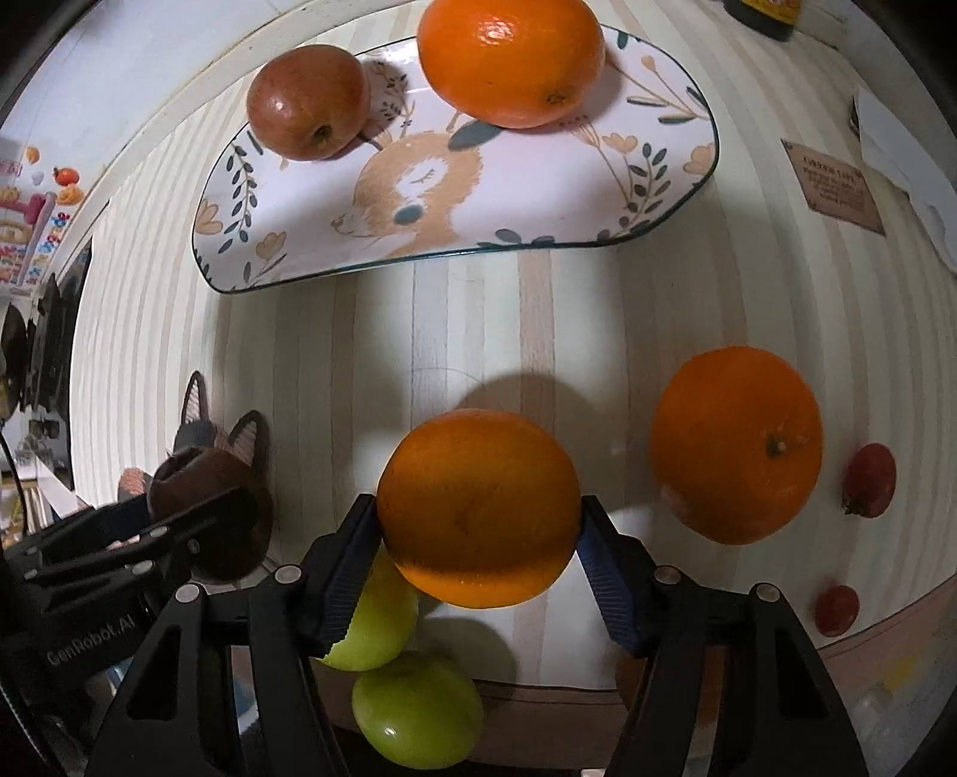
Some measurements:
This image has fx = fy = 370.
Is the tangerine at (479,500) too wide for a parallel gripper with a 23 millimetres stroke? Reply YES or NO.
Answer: YES
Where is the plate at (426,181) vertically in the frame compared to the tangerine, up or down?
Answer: up
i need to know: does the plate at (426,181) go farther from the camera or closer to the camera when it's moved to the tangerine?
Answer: closer
